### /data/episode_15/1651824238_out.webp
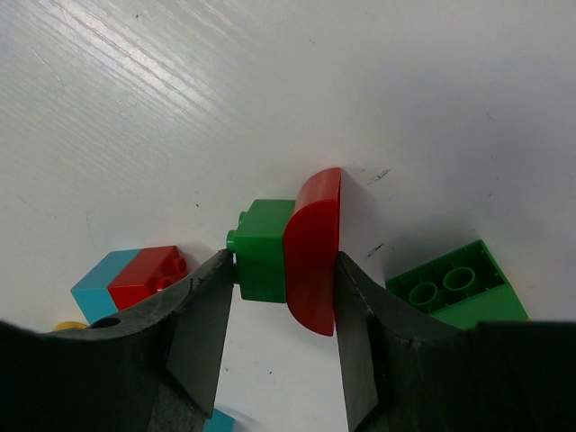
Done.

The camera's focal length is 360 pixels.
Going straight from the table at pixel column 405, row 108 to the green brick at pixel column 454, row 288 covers 0.08 metres.
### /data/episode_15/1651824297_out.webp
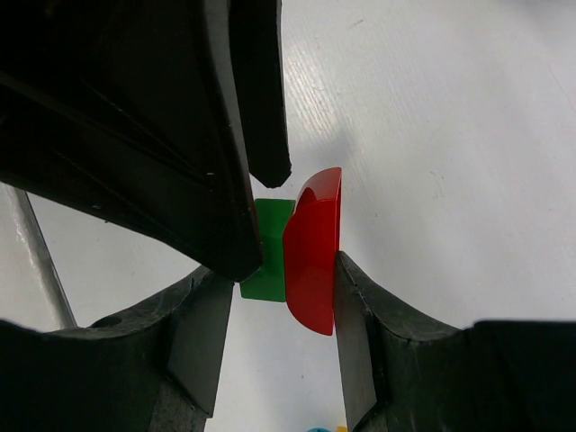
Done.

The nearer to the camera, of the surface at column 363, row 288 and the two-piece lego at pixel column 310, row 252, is the surface at column 363, row 288.
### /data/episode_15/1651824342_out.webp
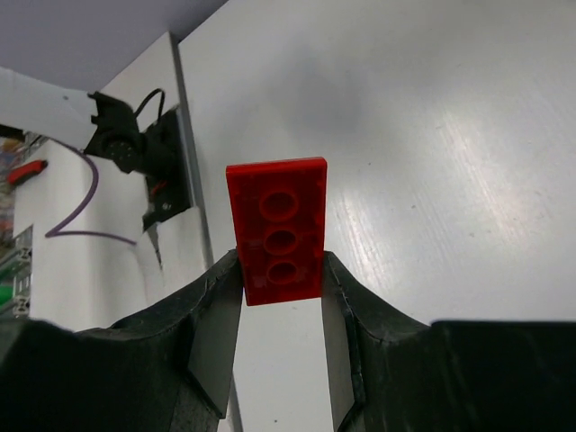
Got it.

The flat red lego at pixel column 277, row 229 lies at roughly 0.12 metres from the camera.
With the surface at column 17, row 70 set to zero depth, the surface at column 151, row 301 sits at -0.14 metres.
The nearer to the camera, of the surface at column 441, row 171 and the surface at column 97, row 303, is the surface at column 441, row 171.
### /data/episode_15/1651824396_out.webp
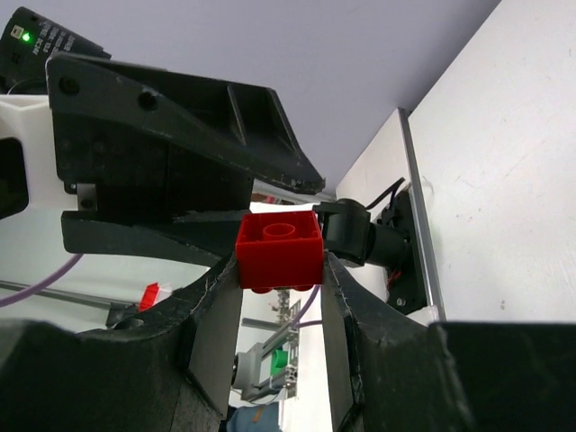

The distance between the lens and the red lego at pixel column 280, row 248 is 0.13 metres.
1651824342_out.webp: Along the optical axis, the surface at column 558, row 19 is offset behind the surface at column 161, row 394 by 0.28 metres.
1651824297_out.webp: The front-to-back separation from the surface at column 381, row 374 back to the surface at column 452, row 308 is 0.26 metres.
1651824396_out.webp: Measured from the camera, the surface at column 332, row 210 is 0.49 metres away.
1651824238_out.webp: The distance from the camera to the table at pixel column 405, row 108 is 0.13 metres.
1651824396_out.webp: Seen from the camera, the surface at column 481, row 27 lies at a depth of 0.51 metres.
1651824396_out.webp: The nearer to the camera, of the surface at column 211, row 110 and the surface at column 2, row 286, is the surface at column 211, row 110.
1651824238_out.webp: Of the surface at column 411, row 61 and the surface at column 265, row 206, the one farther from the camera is the surface at column 265, row 206.
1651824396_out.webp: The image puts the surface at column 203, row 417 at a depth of 0.08 metres.
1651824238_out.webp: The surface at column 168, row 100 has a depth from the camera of 0.14 metres.
